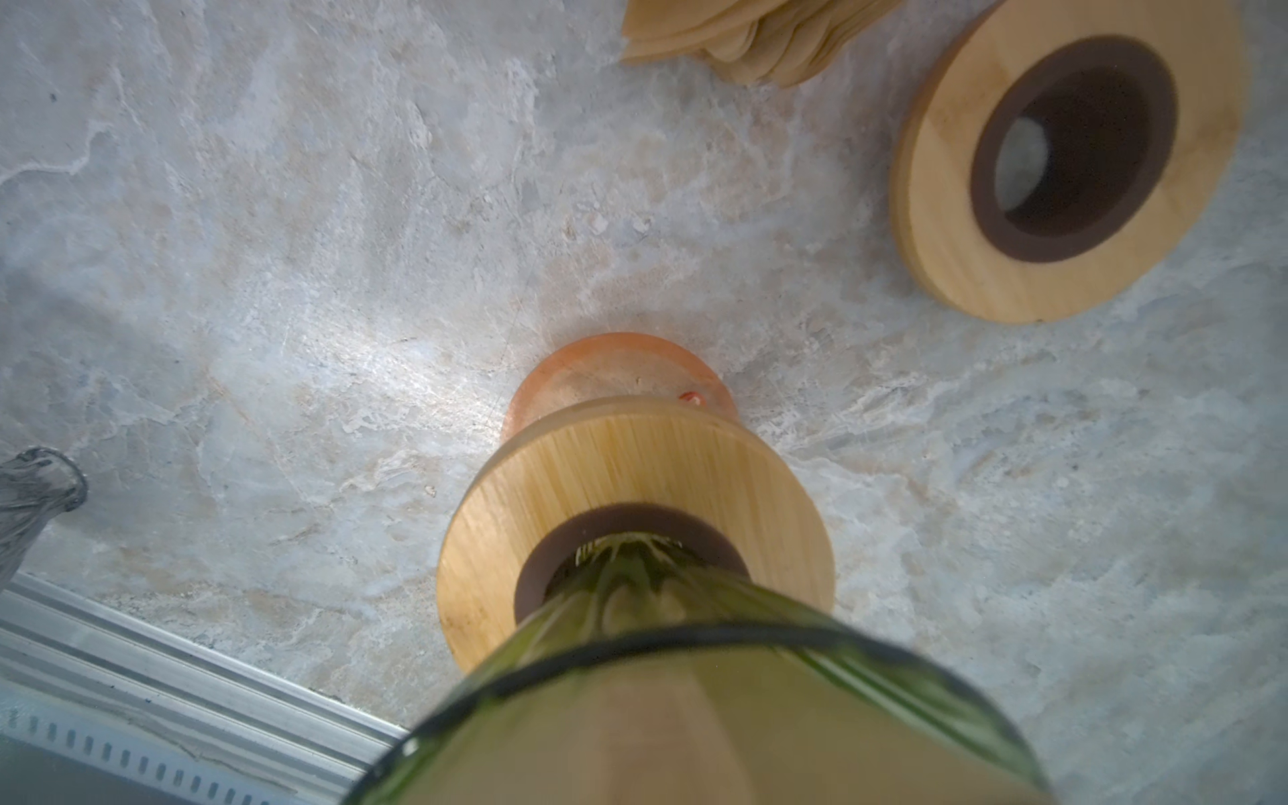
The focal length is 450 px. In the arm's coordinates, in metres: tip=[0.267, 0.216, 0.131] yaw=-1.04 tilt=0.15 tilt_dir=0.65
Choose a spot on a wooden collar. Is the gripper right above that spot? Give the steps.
Wooden collar: at (628, 473)
Spot straight below the gripper: (610, 431)
Gap right in the picture ~ 0.004 m
Gap up in the picture ~ 0.031 m, after correcting for the viewing angle (in raw pixels, the point is below the landing spot)
Picture right, in the arm's axes = (cos(yaw), sin(yaw)) = (cos(-1.04), sin(-1.04)) = (0.506, -0.862)
Picture up, in the arm's axes = (-sin(yaw), cos(yaw)) = (0.862, 0.506)
Move = gap right * picture right + gap up * picture up = 0.004 * (0.506, -0.862) + 0.031 * (0.862, 0.506) = (0.029, 0.012) m
Goal = tip + move = (0.267, 0.216) + (0.029, 0.012) = (0.296, 0.228) m
Length of the move = sqrt(0.029**2 + 0.012**2) = 0.031 m
Lined up (within 0.02 m)? 0.031 >= 0.02, so no
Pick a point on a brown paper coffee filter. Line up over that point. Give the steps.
Brown paper coffee filter: at (663, 732)
Spot straight below the gripper: (610, 431)
Gap right in the picture ~ 0.006 m
Gap up in the picture ~ 0.036 m, after correcting for the viewing angle (in raw pixels, the point is below the landing spot)
Picture right, in the arm's axes = (cos(yaw), sin(yaw)) = (cos(-1.04), sin(-1.04)) = (0.506, -0.862)
Picture up, in the arm's axes = (-sin(yaw), cos(yaw)) = (0.862, 0.506)
Move = gap right * picture right + gap up * picture up = 0.006 * (0.506, -0.862) + 0.036 * (0.862, 0.506) = (0.034, 0.013) m
Goal = tip + move = (0.267, 0.216) + (0.034, 0.013) = (0.301, 0.229) m
Length of the move = sqrt(0.034**2 + 0.013**2) = 0.036 m
Already lined up (within 0.02 m)? 0.036 >= 0.02, so no
